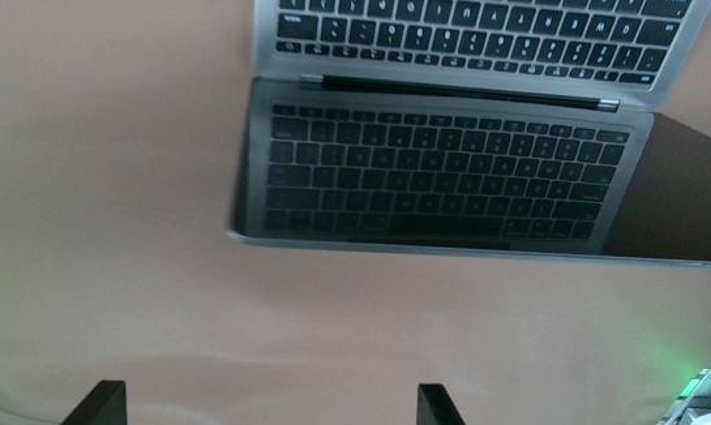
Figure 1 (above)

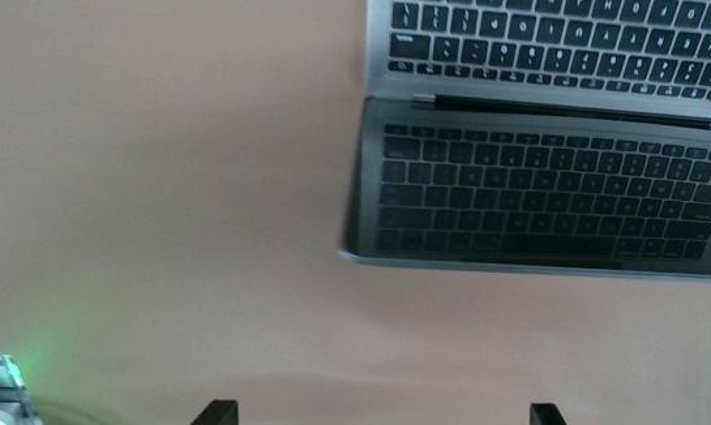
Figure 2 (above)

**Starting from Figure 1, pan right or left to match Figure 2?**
left

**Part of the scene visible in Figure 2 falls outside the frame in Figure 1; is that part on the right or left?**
left

